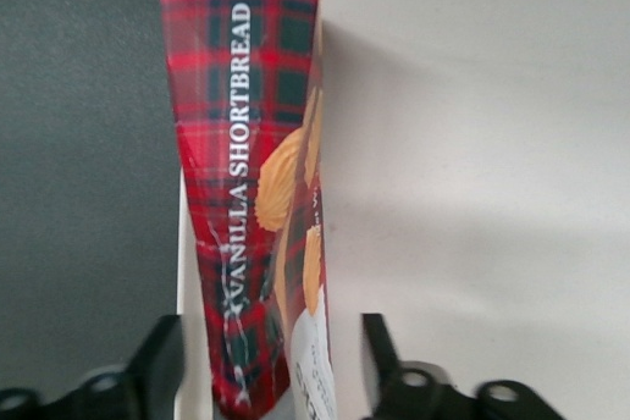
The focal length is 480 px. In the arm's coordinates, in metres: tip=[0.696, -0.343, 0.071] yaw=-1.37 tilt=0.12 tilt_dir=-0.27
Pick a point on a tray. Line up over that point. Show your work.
Tray: pixel (507, 134)
Spot straight below the gripper: (267, 330)
Gap right in the picture ≈ 0.114 m
Gap up in the picture ≈ 0.069 m
Picture right, in the arm's axes = (cos(yaw), sin(yaw)) = (cos(-1.37), sin(-1.37)) = (0.199, -0.980)
Picture up, in the arm's axes = (-sin(yaw), cos(yaw)) = (0.980, 0.199)
Move = gap right * picture right + gap up * picture up = 0.114 * (0.199, -0.980) + 0.069 * (0.980, 0.199) = (0.090, -0.098) m
New position = tip + move = (0.696, -0.343) + (0.090, -0.098) = (0.786, -0.441) m
Distance to move = sqrt(0.090^2 + (-0.098)^2) = 0.133 m
Already lined up (within 0.02 m)? 0.133 >= 0.02, so no
